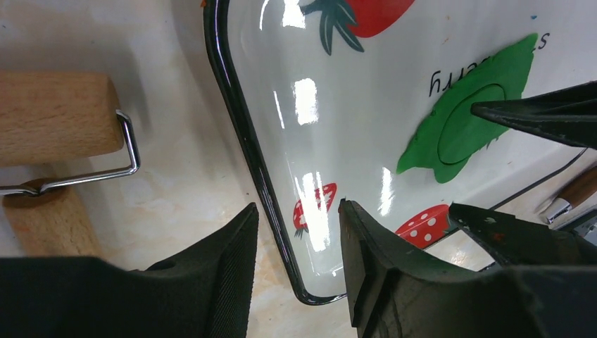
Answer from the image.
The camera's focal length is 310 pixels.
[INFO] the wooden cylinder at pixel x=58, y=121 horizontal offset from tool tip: Left by 76 millimeters
